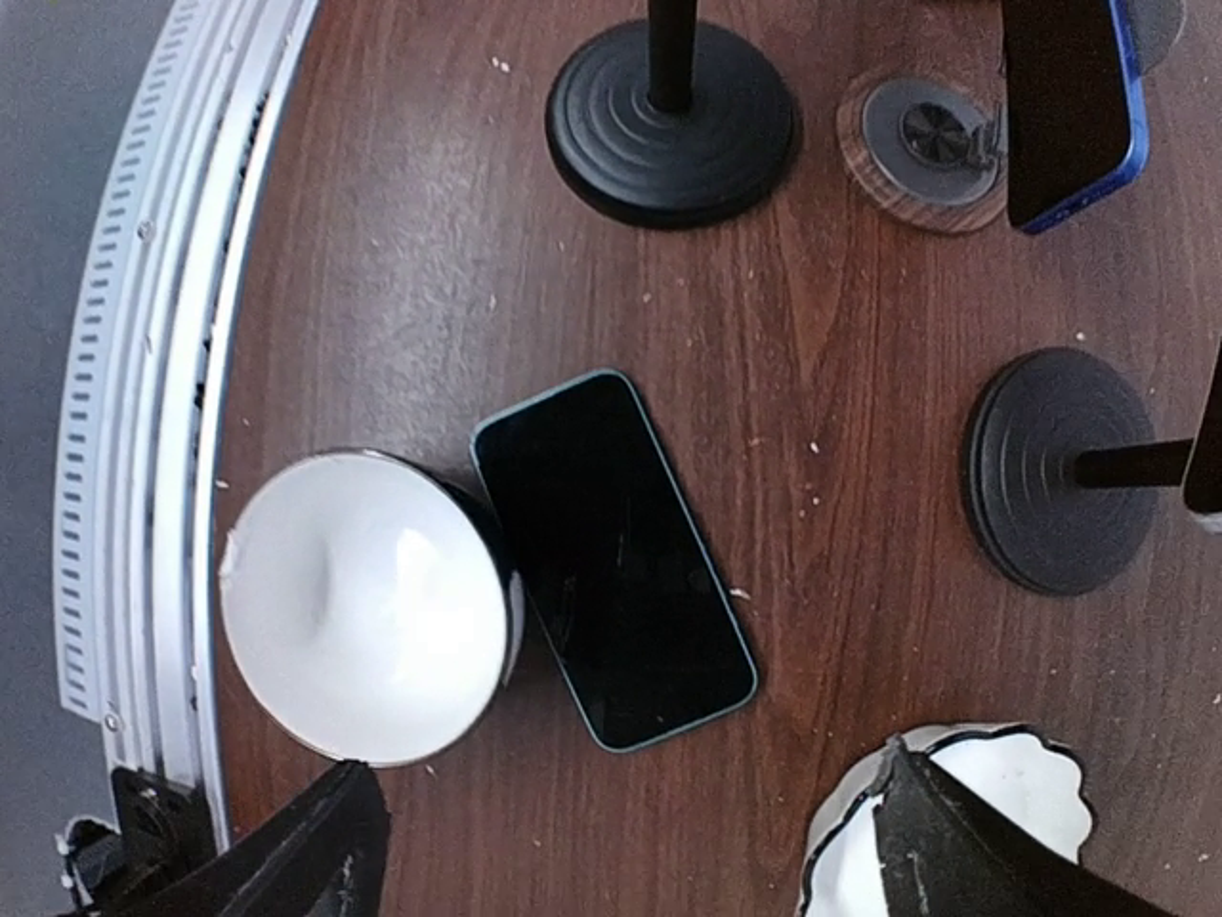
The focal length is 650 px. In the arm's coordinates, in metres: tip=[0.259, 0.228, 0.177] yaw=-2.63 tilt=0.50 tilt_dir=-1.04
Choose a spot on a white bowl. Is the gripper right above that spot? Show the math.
White bowl: pixel (371, 610)
Spot straight below the gripper: (635, 628)
Offset right in the picture ≈ -0.090 m
Offset up in the picture ≈ 0.014 m
Picture right, in the arm's axes = (cos(yaw), sin(yaw)) = (cos(-2.63), sin(-2.63)) = (-0.872, -0.490)
Picture up, in the arm's axes = (-sin(yaw), cos(yaw)) = (0.490, -0.872)
Move = offset right × picture right + offset up × picture up = -0.090 × (-0.872, -0.490) + 0.014 × (0.490, -0.872) = (0.085, 0.032) m
Target = tip + move = (0.259, 0.228) + (0.085, 0.032) = (0.344, 0.260) m
Distance to move = √(0.085² + 0.032²) = 0.091 m
Lined up (within 0.02 m)? 0.091 ≥ 0.02, so no
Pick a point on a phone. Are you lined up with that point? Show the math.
Phone: pixel (625, 591)
Spot straight below the gripper: (635, 628)
Offset right in the picture ≈ -0.003 m
Offset up in the picture ≈ 0.015 m
Picture right, in the arm's axes = (cos(yaw), sin(yaw)) = (cos(-2.63), sin(-2.63)) = (-0.872, -0.490)
Picture up, in the arm's axes = (-sin(yaw), cos(yaw)) = (0.490, -0.872)
Move = offset right × picture right + offset up × picture up = -0.003 × (-0.872, -0.490) + 0.015 × (0.490, -0.872) = (0.010, -0.012) m
Target = tip + move = (0.259, 0.228) + (0.010, -0.012) = (0.269, 0.216) m
Distance to move = √(0.010² + (-0.012)²) = 0.016 m
Lined up (within 0.02 m)? 0.016 < 0.02, so yes
